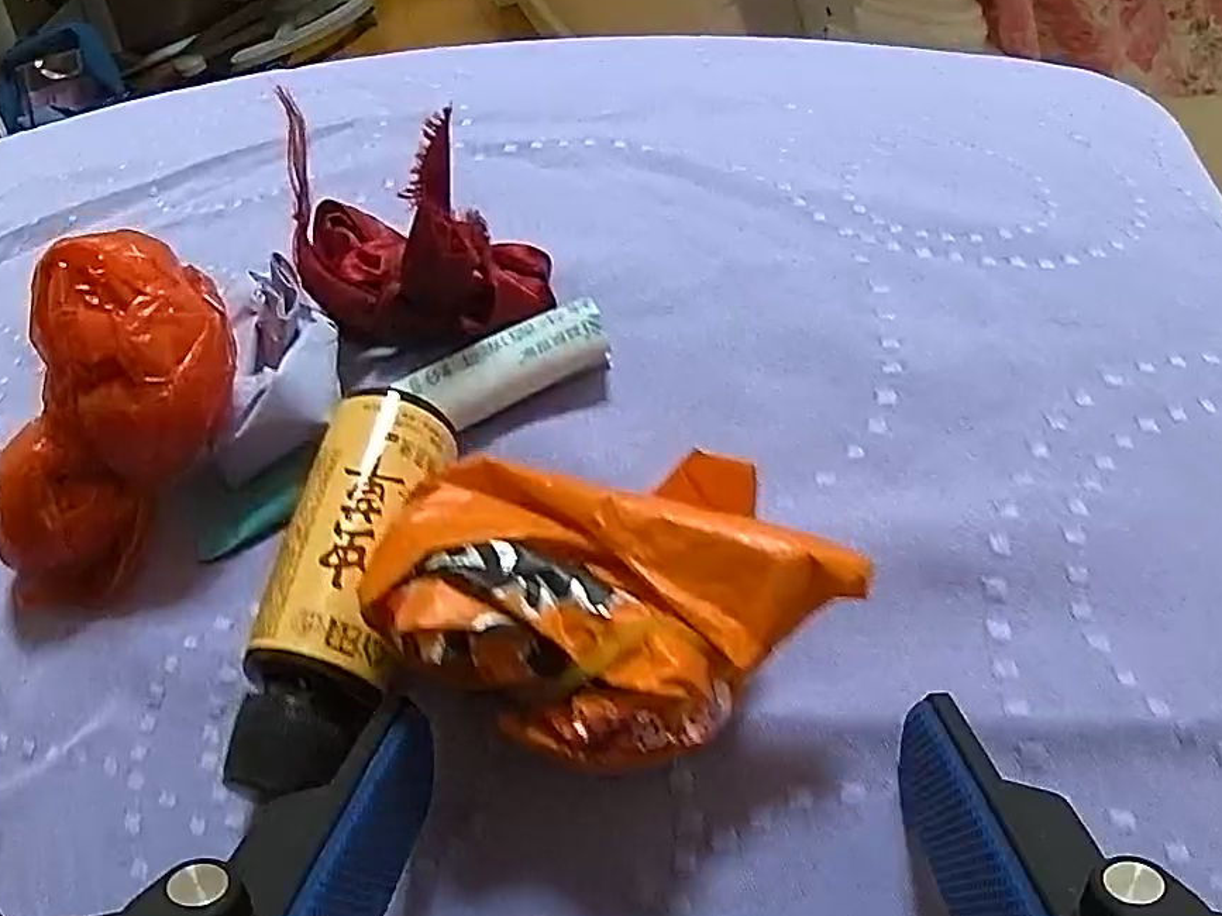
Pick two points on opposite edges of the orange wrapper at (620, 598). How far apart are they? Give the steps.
Physical span: about 4.9 cm
Opposite edges: (456, 463), (735, 693)
Apparent span = sqrt((735 - 456)^2 + (693 - 463)^2) = 362 px
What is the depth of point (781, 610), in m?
0.105
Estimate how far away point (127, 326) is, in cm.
13.2
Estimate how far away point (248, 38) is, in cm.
193.8
